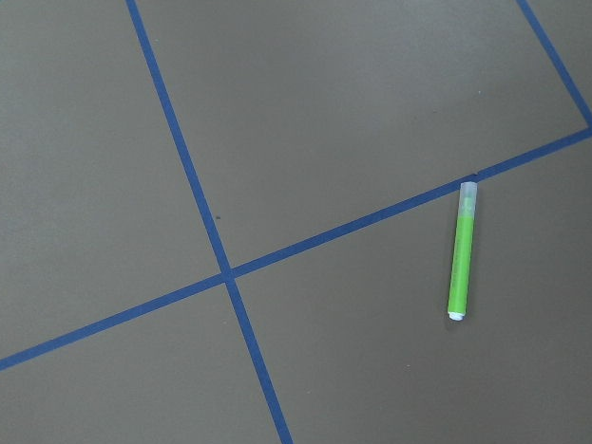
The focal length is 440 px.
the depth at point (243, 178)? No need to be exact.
46 centimeters
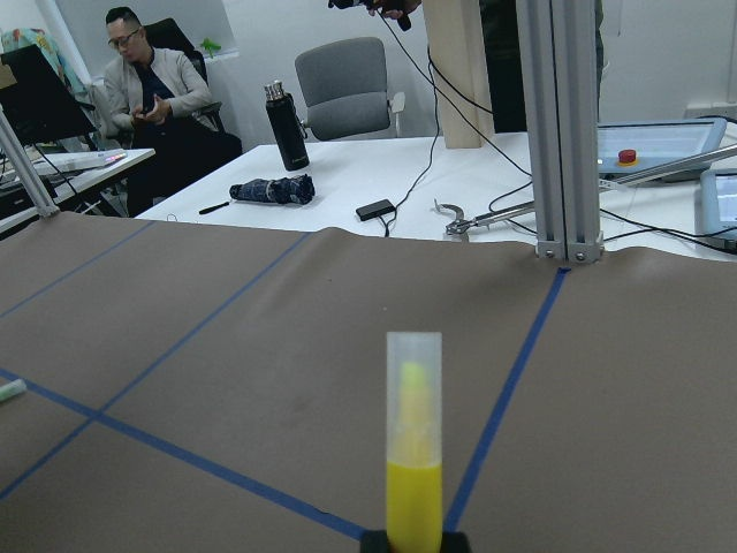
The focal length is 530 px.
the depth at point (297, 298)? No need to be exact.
67 centimeters
